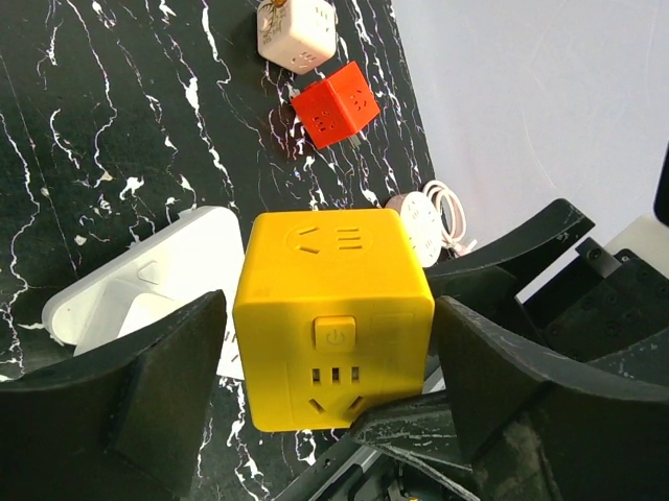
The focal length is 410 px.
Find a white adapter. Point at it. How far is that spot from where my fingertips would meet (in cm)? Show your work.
Where the fingertips would meet: at (330, 307), depth ≈ 14.9 cm
White adapter: at (296, 28), depth ≈ 36.7 cm
Forward = object depth − fingertip depth = 36.7 − 14.9 = 21.8 cm
Right of the fingertips ≈ -3.4 cm
Down from the fingertips ≈ -22.4 cm
Distance = √(forward² + right² + down²) = √(21.8² + (-3.4)² + (-22.4)²) = 31.4 cm
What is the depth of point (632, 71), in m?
0.492
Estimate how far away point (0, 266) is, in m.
0.237
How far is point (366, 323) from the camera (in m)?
0.119
